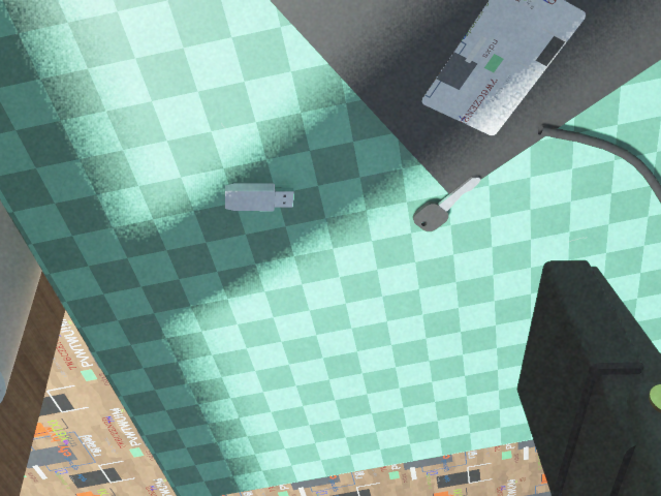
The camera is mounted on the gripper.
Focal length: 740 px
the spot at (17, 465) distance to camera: 74.6 cm
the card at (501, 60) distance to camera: 42.0 cm
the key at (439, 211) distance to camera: 48.4 cm
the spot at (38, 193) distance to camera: 45.3 cm
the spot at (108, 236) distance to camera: 47.9 cm
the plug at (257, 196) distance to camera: 45.9 cm
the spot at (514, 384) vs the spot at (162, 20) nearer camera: The spot at (162, 20)
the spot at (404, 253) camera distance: 51.3 cm
